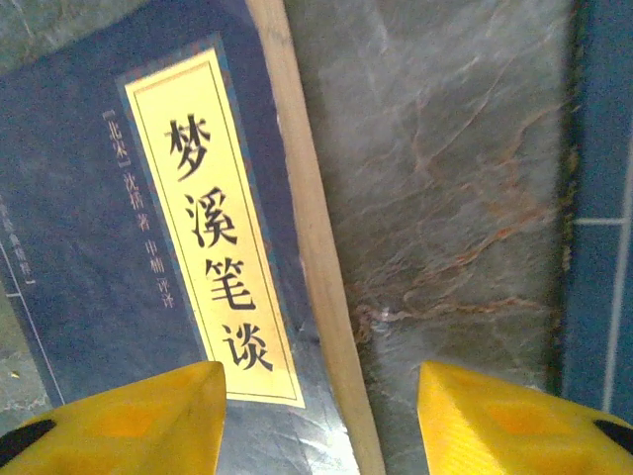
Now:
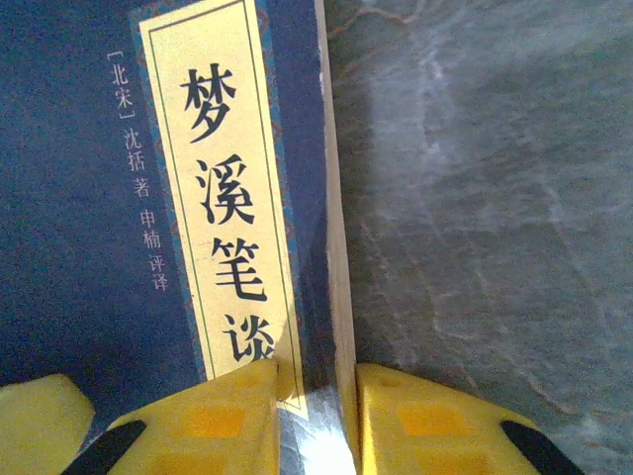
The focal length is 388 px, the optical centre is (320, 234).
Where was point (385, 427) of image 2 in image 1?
on the gripper
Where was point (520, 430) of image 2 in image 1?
on the gripper
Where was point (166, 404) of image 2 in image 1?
on the gripper
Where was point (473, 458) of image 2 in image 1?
on the gripper
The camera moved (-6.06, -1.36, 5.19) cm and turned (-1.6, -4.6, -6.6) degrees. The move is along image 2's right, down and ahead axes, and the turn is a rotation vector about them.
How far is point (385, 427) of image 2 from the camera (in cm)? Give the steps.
Same point in image 1: it moves with the camera, so can't triangulate
Depth by eye ≈ 6.3 cm
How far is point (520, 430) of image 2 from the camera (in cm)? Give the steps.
Same point in image 1: it moves with the camera, so can't triangulate
Depth by eye ≈ 6.1 cm
